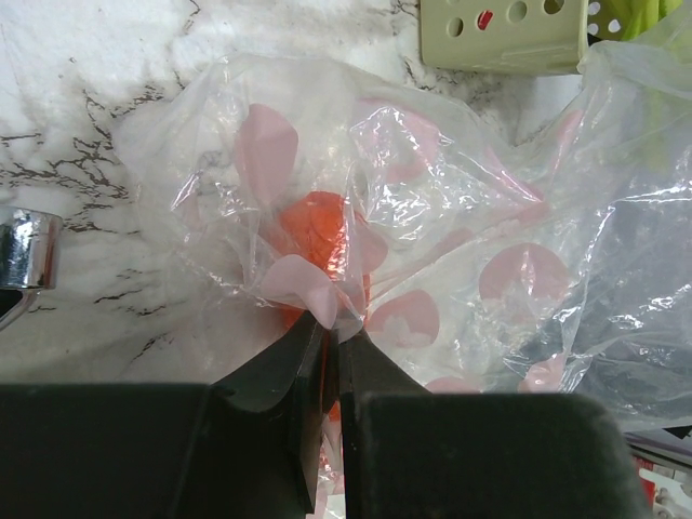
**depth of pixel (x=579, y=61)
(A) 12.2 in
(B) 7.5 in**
(B)

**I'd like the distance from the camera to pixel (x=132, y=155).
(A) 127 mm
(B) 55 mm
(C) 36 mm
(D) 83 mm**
(A)

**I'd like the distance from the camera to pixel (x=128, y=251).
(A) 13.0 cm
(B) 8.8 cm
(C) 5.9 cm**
(A)

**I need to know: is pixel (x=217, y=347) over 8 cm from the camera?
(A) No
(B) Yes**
(B)

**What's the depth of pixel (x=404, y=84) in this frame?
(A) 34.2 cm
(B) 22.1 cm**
(B)

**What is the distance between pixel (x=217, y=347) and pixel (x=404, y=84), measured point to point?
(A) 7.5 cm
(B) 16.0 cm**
(B)

